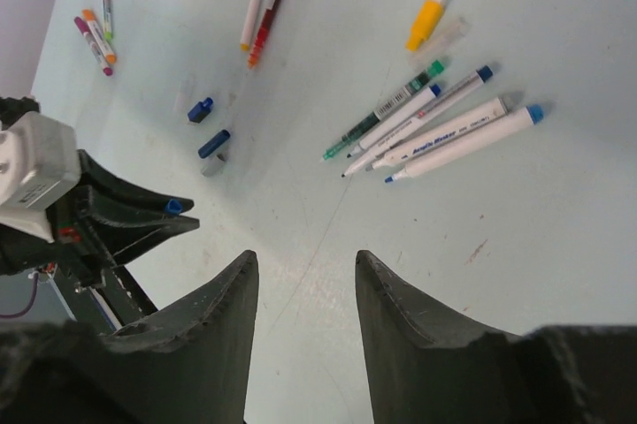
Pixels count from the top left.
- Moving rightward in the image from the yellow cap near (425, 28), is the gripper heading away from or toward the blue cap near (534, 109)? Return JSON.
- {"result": "toward"}
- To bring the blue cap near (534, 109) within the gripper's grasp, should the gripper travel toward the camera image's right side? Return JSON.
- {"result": "yes"}
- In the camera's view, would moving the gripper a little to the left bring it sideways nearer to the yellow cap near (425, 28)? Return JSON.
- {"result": "no"}
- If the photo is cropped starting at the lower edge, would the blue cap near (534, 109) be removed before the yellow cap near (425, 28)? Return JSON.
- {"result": "yes"}
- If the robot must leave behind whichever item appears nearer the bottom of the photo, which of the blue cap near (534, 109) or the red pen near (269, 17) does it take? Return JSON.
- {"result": "the red pen"}
